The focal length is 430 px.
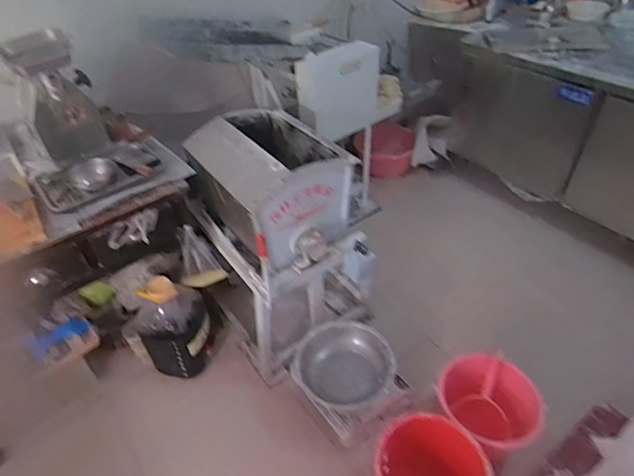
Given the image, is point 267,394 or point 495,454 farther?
point 267,394

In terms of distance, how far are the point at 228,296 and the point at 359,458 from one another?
3.011ft

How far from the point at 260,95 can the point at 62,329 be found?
1.51 meters

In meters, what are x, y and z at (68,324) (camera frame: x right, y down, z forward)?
(-1.042, 0.364, 1.756)

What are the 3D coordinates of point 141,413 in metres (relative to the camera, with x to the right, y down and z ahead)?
(-0.728, 0.727, 1.758)

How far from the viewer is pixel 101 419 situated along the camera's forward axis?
1749 millimetres

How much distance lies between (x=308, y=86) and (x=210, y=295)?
1.10 m

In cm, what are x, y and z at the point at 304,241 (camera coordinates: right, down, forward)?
(-4.9, 1.3, 158.2)

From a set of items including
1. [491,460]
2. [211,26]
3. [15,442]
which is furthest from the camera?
[211,26]

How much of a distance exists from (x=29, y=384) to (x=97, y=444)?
35.3cm

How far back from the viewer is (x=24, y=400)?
160.2 cm

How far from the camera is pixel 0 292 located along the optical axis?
1.25 meters

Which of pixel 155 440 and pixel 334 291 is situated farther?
pixel 334 291

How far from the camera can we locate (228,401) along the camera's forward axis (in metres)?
1.80

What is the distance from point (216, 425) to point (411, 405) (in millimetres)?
768

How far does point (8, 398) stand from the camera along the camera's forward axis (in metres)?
1.56

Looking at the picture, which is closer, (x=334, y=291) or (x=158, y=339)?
(x=158, y=339)

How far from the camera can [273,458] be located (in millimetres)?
1611

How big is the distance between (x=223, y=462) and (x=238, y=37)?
181.6cm

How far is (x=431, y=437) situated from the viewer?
1347 millimetres

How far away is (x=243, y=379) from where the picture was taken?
1.87 meters

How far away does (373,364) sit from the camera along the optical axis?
173.3 centimetres

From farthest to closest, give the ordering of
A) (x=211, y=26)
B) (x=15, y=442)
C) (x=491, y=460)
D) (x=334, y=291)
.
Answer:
(x=334, y=291), (x=211, y=26), (x=15, y=442), (x=491, y=460)
